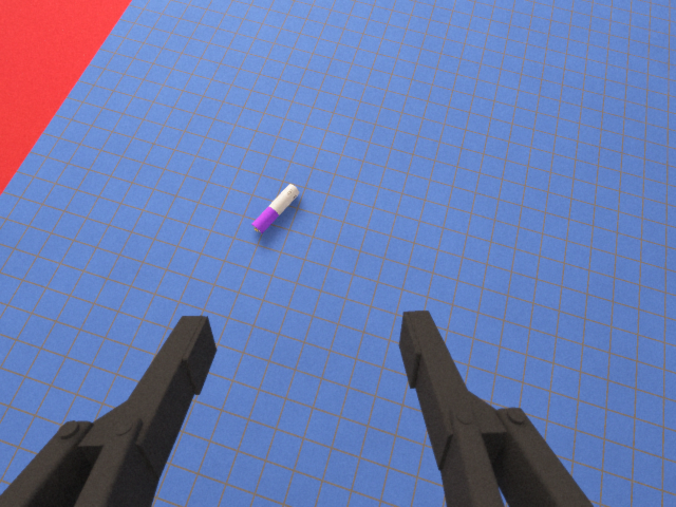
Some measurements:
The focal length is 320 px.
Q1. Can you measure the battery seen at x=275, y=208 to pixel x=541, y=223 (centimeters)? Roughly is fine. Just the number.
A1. 21

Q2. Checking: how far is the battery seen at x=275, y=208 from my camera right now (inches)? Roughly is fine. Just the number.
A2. 10

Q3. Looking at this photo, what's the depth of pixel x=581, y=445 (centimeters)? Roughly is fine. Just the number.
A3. 21

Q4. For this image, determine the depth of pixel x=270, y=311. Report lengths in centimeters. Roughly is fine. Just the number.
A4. 23

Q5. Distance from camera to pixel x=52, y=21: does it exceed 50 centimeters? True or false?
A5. True

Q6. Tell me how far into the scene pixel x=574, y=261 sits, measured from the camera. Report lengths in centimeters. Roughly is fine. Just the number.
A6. 25

